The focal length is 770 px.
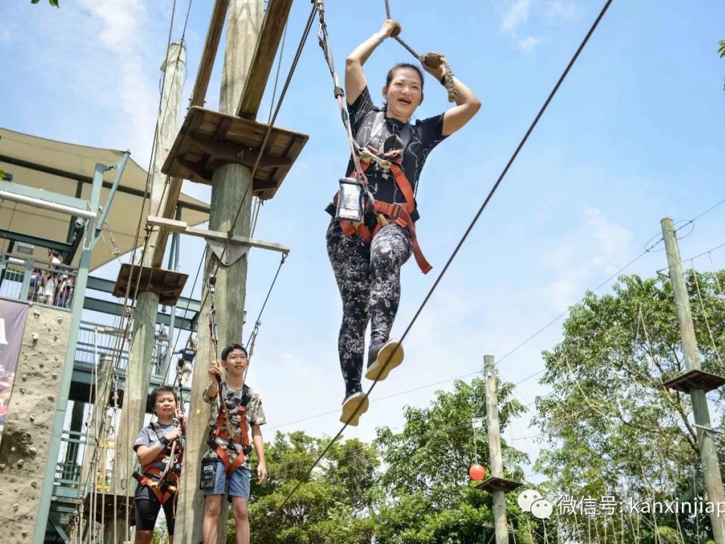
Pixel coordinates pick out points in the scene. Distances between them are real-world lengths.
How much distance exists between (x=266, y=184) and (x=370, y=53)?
7.13 ft

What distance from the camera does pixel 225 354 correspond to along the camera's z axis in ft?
15.0

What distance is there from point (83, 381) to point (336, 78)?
1171 cm

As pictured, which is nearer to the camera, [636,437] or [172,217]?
[172,217]

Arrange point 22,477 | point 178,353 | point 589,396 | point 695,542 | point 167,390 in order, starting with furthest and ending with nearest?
point 589,396, point 695,542, point 22,477, point 178,353, point 167,390

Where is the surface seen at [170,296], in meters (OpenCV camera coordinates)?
(-2.38, 0.30, 9.57)

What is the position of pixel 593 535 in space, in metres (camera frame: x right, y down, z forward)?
(5.49, 6.26, 18.36)

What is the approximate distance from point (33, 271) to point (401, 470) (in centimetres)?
1555

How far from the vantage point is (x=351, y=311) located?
12.1ft

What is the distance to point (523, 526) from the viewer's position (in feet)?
68.8

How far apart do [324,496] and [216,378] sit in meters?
18.3

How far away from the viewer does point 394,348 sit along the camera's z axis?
10.5 ft

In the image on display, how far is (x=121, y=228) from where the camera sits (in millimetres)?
17715

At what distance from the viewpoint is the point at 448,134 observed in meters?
3.94

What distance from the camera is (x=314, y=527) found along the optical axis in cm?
2118

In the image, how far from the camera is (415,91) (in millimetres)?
3819

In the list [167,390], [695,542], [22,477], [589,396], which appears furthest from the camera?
[589,396]

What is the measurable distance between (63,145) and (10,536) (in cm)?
772

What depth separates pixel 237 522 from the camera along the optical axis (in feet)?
14.3

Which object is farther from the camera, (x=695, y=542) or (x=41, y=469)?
(x=695, y=542)

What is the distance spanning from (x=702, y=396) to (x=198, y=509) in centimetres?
669

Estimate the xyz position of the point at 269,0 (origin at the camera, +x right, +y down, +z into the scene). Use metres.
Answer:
(-0.59, -1.72, 4.90)

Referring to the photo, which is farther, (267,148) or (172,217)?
(172,217)
